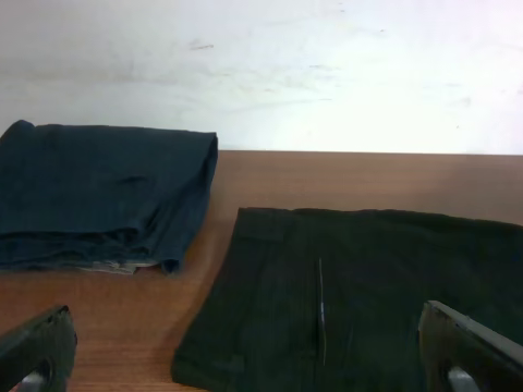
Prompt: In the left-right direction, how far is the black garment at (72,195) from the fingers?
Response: 0.190 m to the left.

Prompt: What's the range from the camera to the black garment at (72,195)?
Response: 0.379 m.

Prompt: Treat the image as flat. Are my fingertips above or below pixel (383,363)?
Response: Above.

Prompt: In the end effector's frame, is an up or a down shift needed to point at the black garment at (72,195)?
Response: Down.

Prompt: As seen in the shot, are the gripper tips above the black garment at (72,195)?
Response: No.

